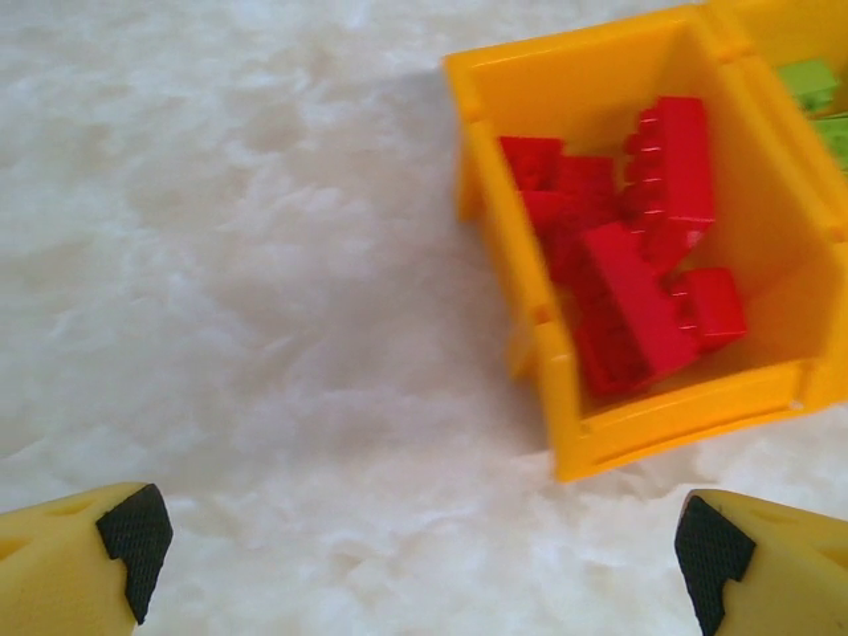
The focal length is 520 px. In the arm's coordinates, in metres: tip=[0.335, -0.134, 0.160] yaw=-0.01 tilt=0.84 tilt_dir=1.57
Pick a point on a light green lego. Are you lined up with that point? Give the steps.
Light green lego: pixel (811, 80)
Spot straight below the gripper: (419, 526)
Offset right in the picture ≈ 0.200 m
Offset up in the picture ≈ 0.214 m
Picture right, in the arm's axes = (cos(yaw), sin(yaw)) = (cos(-0.01), sin(-0.01)) = (1.000, -0.010)
Picture up, in the arm's axes = (-sin(yaw), cos(yaw)) = (0.010, 1.000)
Move = offset right × picture right + offset up × picture up = 0.200 × (1.000, -0.010) + 0.214 × (0.010, 1.000) = (0.202, 0.212) m
Goal = tip + move = (0.335, -0.134) + (0.202, 0.212) = (0.537, 0.078) m
Distance to move = √(0.202² + 0.212²) = 0.293 m
Lined up (within 0.02 m)? 0.293 ≥ 0.02, so no
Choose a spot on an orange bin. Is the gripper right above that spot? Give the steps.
Orange bin: pixel (578, 86)
Spot straight below the gripper: (419, 526)
Offset right in the picture ≈ 0.073 m
Offset up in the picture ≈ 0.190 m
Picture right, in the arm's axes = (cos(yaw), sin(yaw)) = (cos(-0.01), sin(-0.01)) = (1.000, -0.010)
Picture up, in the arm's axes = (-sin(yaw), cos(yaw)) = (0.010, 1.000)
Move = offset right × picture right + offset up × picture up = 0.073 × (1.000, -0.010) + 0.190 × (0.010, 1.000) = (0.075, 0.189) m
Goal = tip + move = (0.335, -0.134) + (0.075, 0.189) = (0.410, 0.055) m
Distance to move = √(0.075² + 0.189²) = 0.203 m
Lined up (within 0.02 m)? 0.203 ≥ 0.02, so no
